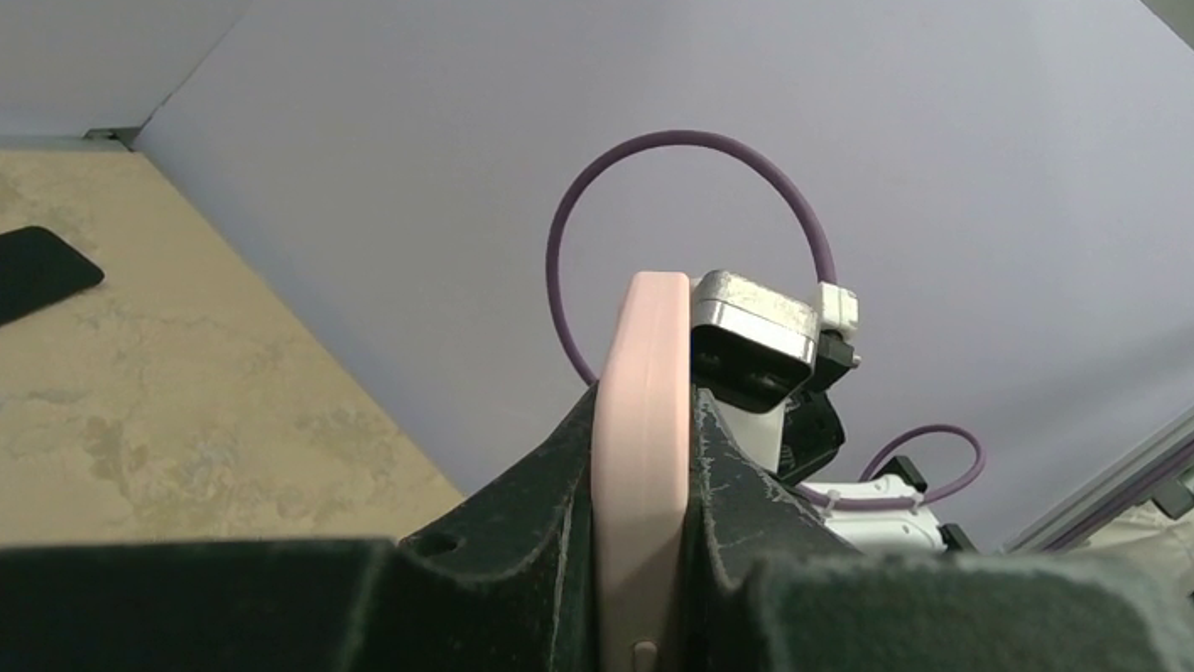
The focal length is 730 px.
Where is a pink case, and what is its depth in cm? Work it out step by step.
Position in the image: (642, 390)
Endpoints: (591, 473), (687, 475)
Size in the image = sqrt((687 - 591)^2 + (475 - 473)^2) = 96 px
Real size: about 1.3 cm
Depth = focal length * real size / size in the image = 730 * 1.3 / 96 = 9.9 cm
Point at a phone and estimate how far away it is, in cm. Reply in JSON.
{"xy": [26, 270], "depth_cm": 59.9}
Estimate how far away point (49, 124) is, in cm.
74.4
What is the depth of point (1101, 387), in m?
0.77
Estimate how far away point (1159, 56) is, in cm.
73.7
